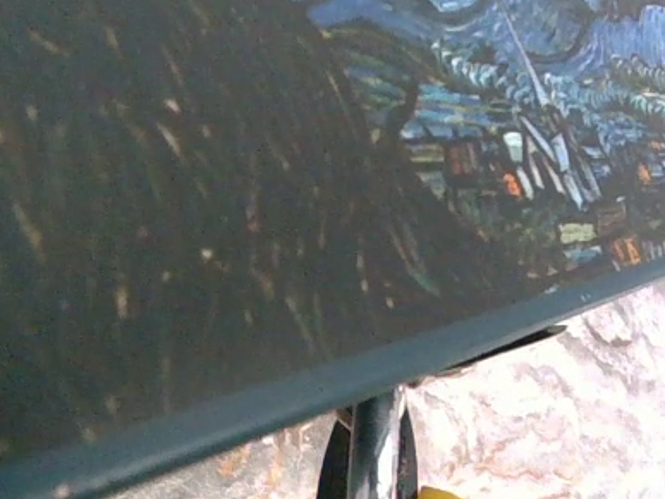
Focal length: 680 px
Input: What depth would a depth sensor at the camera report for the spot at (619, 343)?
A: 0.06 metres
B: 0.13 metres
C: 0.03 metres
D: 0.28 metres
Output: D: 0.28 metres
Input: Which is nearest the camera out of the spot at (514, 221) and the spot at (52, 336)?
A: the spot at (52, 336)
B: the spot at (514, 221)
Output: A: the spot at (52, 336)
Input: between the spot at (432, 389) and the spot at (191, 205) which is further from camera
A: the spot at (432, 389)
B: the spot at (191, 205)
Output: A: the spot at (432, 389)
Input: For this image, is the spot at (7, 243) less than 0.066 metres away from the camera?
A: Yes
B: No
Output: A: Yes
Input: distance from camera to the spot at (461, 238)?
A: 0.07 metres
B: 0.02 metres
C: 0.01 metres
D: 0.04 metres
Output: A: 0.07 metres
